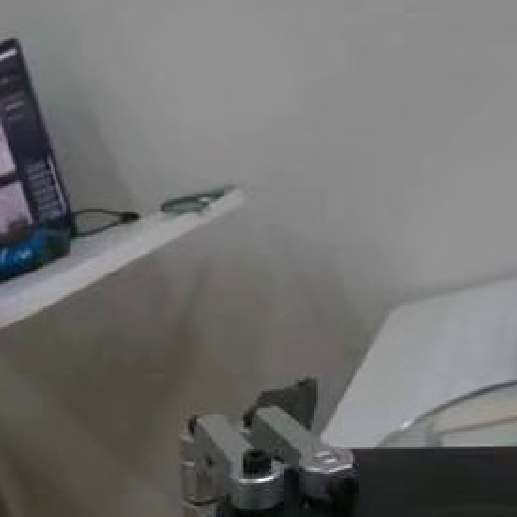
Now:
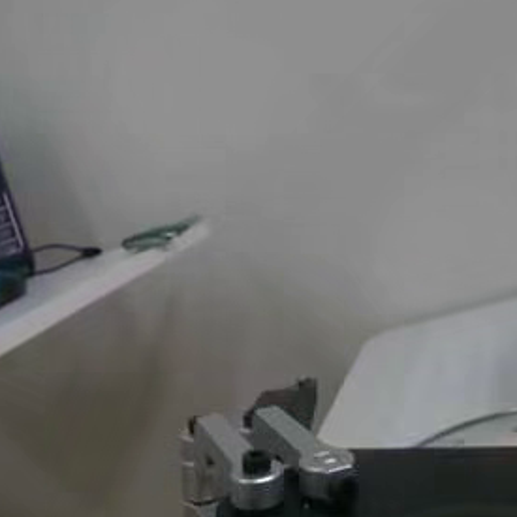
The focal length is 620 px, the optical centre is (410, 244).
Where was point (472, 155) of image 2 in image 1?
[502, 130]
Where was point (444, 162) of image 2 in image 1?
[473, 137]
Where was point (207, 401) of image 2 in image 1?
[235, 365]
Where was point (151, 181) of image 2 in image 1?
[187, 149]
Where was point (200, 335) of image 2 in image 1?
[231, 301]
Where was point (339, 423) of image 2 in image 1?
[364, 386]
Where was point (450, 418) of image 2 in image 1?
[472, 384]
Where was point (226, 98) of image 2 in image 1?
[261, 69]
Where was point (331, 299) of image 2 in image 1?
[359, 269]
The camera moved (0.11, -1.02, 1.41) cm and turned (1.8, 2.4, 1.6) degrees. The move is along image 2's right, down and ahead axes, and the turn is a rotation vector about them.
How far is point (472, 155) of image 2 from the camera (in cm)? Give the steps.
In image 1: (502, 130)
Lens distortion: small
Without the rotation = (502, 130) rotated by (-1.8, -2.4, -1.6) degrees = (472, 148)
Shift in y = 148 − 155 = -7 px, too small to triangulate
Estimated depth ≈ 71.6 cm
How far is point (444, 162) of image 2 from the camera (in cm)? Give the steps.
In image 1: (473, 137)
Lens distortion: small
Without the rotation = (473, 137) rotated by (-1.8, -2.4, -1.6) degrees = (444, 156)
Shift in y = 156 − 162 = -6 px, too small to triangulate
Estimated depth ≈ 72.3 cm
